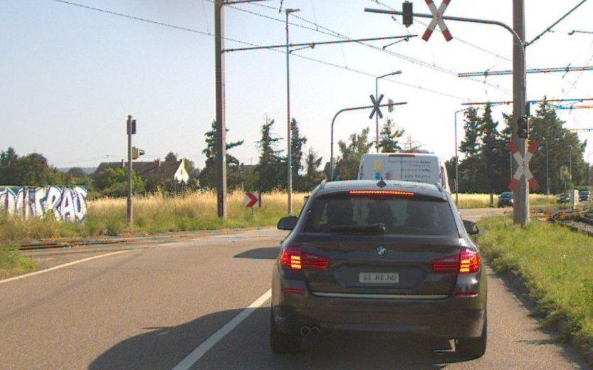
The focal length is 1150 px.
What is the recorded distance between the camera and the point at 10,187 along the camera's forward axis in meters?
32.6

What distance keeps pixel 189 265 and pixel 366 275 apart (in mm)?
10841

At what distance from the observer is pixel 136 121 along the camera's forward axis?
113ft

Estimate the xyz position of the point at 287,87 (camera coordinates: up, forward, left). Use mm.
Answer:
(4012, 50009, 340)

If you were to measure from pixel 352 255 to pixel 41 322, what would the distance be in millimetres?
4284

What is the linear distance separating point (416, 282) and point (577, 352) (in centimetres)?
214

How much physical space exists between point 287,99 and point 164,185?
10.9m

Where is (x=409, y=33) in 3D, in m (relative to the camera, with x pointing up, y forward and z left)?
(4.62, 36.52, -3.62)

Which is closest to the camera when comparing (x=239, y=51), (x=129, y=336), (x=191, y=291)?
(x=129, y=336)

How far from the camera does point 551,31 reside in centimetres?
3313

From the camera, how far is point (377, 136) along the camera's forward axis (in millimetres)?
74351

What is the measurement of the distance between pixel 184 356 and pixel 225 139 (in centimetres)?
3032

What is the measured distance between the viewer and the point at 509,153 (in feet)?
97.9

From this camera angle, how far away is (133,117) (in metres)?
34.5

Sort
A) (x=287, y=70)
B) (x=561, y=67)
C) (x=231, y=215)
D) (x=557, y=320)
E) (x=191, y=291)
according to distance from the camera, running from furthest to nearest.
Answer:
(x=561, y=67) > (x=287, y=70) > (x=231, y=215) > (x=191, y=291) > (x=557, y=320)

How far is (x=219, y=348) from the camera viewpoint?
1021 centimetres

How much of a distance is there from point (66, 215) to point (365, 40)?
10.8 m

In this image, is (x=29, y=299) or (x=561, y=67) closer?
(x=29, y=299)

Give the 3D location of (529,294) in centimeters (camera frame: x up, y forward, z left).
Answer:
(-134, 1463, -301)

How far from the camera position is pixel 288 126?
49917 millimetres

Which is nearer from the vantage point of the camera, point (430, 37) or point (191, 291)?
point (191, 291)

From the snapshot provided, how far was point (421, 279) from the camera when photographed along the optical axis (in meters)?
9.01

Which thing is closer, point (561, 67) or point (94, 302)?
point (94, 302)
